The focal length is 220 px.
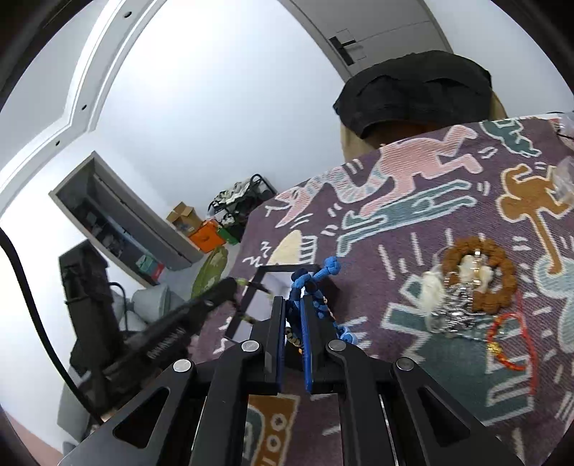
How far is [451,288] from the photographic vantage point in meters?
0.17

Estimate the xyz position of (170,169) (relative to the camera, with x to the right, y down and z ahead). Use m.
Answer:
(-1.256, -0.817, 1.972)

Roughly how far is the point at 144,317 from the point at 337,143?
2.06 metres

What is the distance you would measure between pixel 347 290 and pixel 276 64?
1606 mm

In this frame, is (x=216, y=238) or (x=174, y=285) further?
(x=174, y=285)

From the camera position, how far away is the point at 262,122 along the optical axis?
1.52 metres

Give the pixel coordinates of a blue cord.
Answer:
(325,271)

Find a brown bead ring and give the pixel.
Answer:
(506, 271)

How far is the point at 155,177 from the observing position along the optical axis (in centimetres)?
208.1

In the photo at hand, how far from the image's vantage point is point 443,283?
0.18 m

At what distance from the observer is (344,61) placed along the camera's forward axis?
104.5 cm

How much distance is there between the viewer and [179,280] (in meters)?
2.77

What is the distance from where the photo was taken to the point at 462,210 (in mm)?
225

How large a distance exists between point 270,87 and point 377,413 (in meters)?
1.75

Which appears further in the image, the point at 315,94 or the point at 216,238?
the point at 216,238

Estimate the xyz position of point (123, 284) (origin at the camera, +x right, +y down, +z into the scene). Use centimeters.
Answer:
(-173.1, 39.3, 179.2)

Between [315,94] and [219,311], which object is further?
[315,94]

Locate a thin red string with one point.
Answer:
(509, 344)

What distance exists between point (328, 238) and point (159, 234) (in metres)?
2.76

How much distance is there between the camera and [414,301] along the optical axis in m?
0.20
